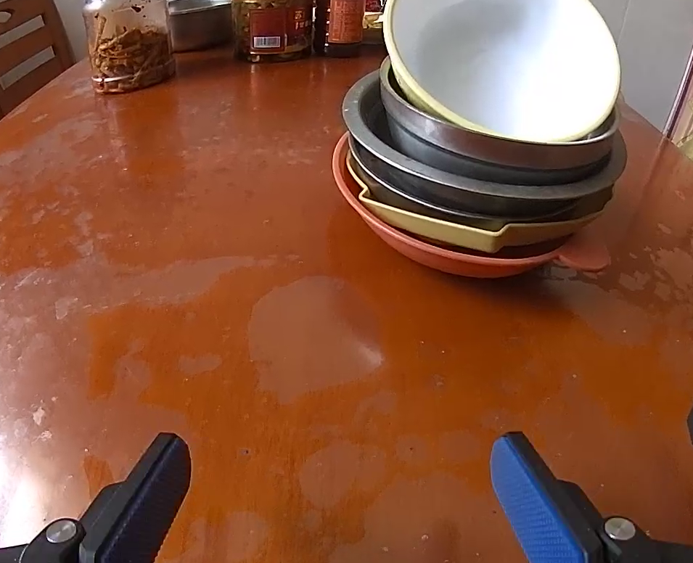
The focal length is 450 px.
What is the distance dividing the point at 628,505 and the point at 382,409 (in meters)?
0.107

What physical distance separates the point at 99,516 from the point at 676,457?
21.2 centimetres

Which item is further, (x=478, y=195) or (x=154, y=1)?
(x=154, y=1)

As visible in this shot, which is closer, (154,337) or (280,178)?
(154,337)

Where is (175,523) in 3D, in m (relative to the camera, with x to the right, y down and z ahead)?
(-0.055, 0.077, 0.121)

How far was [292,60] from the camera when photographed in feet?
1.592

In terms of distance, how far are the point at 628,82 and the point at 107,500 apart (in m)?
1.772

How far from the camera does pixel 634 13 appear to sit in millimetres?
1068

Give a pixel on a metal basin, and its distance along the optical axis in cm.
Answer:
(200, 21), 49.4 cm

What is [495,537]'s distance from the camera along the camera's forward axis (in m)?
0.124

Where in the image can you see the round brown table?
[131, 318]

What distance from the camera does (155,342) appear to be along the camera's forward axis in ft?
0.576

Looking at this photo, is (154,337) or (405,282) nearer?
(154,337)

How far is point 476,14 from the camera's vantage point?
191 mm

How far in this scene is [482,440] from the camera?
0.152m

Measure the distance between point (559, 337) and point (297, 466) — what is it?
0.134 m

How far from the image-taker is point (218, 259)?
0.216 metres

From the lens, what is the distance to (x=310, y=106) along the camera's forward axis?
0.372 m

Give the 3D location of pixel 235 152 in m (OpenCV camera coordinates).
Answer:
(-0.078, -0.092, 0.302)

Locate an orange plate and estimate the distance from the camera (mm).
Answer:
[465, 257], 184 mm
